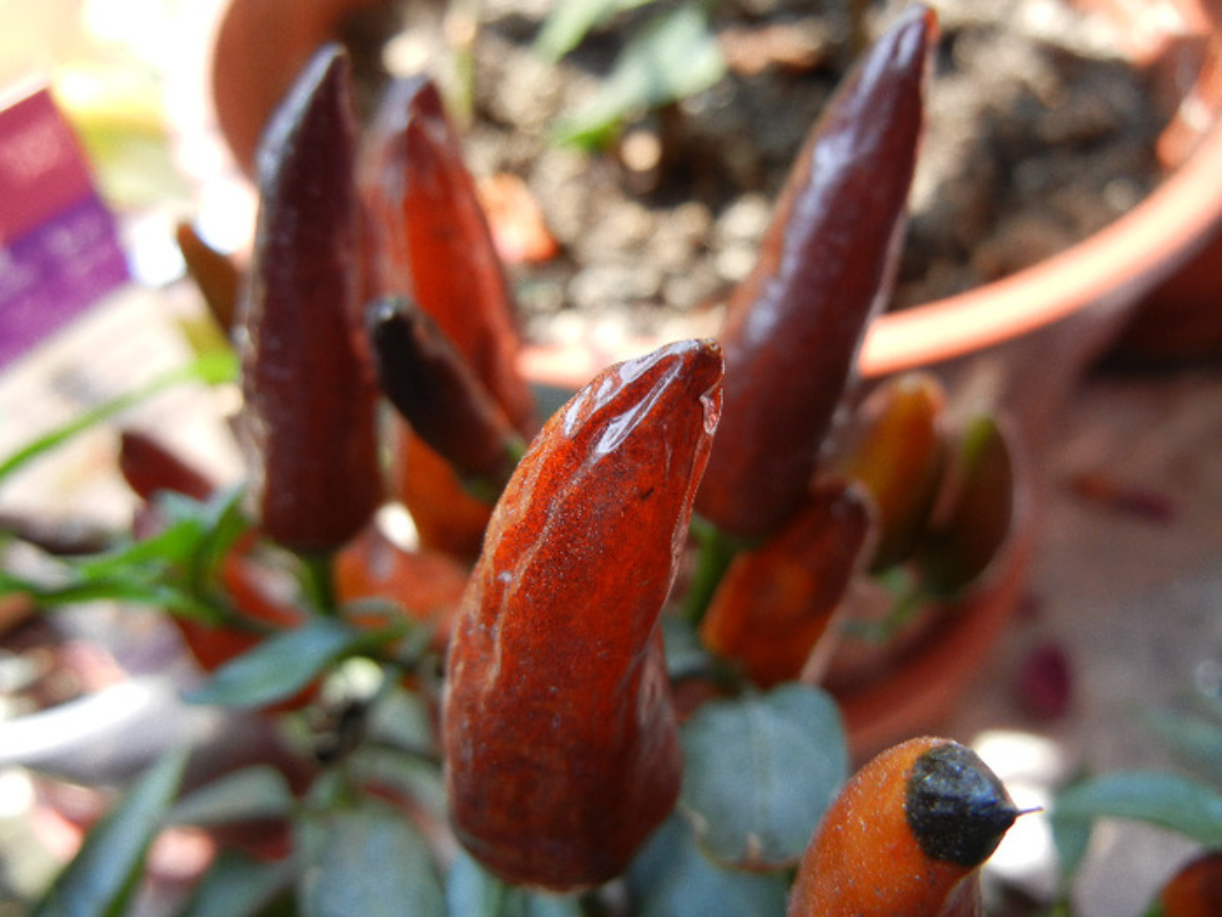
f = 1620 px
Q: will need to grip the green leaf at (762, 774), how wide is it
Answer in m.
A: 0.016
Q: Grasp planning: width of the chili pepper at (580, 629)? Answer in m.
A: 0.014
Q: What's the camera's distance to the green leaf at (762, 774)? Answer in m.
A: 0.135
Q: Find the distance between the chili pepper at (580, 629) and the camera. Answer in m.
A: 0.108
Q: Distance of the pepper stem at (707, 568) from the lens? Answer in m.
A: 0.158
